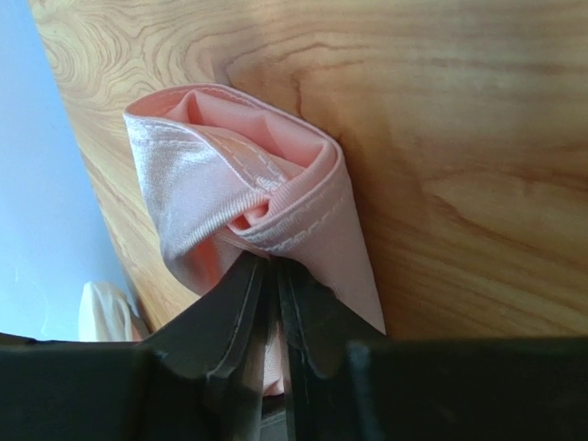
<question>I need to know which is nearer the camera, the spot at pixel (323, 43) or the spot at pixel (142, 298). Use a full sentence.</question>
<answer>Out of the spot at pixel (323, 43) and the spot at pixel (142, 298), closest to the camera is the spot at pixel (323, 43).</answer>
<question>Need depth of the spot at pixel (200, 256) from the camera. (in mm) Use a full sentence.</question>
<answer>Seen from the camera, the spot at pixel (200, 256) lies at a depth of 135 mm.</answer>
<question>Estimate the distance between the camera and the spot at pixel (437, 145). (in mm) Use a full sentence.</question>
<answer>The estimated depth of the spot at pixel (437, 145) from the camera is 90 mm.</answer>
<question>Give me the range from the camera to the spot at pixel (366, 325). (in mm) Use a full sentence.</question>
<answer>In this image, the depth of the spot at pixel (366, 325) is roughly 90 mm.</answer>
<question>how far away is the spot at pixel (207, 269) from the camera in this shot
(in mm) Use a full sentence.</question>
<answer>In camera coordinates, the spot at pixel (207, 269) has a depth of 136 mm.</answer>
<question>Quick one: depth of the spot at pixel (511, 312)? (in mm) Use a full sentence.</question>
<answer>From the viewpoint of this photo, the spot at pixel (511, 312) is 90 mm away.</answer>
